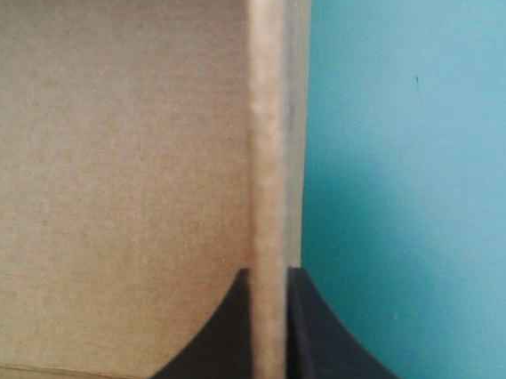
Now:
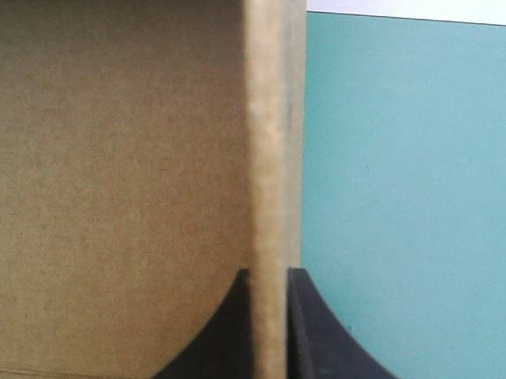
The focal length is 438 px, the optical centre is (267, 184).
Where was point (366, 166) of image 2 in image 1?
[416, 77]
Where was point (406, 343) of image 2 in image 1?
[471, 342]
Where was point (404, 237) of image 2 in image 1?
[472, 188]
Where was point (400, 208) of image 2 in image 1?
[468, 142]
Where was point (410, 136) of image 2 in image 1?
[488, 22]
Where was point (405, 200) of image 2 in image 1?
[477, 129]
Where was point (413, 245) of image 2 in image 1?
[486, 198]
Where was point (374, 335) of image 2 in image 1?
[424, 329]
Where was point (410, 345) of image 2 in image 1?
[476, 344]
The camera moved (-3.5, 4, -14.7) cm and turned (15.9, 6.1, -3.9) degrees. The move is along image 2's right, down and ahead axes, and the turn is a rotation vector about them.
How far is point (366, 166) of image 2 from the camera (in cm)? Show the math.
In image 1: (416, 77)
Lens distortion: small
With the camera's turn undone = (416, 77) rotated by (-15.9, -6.1, 3.9) degrees = (365, 210)
Shift in y = 210 − 166 = 44 px
Pixels from centre = 210 − 184 = 26 px
Depth = (focal length × move down − pixels from centre × move ahead) ÷ shift = (438 × 4 − 26 × (-14.7)) ÷ 44 = (1752 − (-382.2)) ÷ 44 = 2134.2 ÷ 44 = 48.5 cm
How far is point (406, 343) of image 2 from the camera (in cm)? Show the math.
In image 1: (471, 342)
Lens distortion: small
With the camera's turn undone = (471, 342) rotated by (-15.9, -6.1, 3.9) degrees = (427, 502)
Shift in y = 502 − 343 = 159 px
Pixels from centre = 502 − 184 = 318 px
Depth = (focal length × move down − pixels from centre × move ahead) ÷ shift = (438 × 4 − 318 × (-14.7)) ÷ 159 = (1752 − (-4674.6)) ÷ 159 = 6426.6 ÷ 159 = 40.4 cm
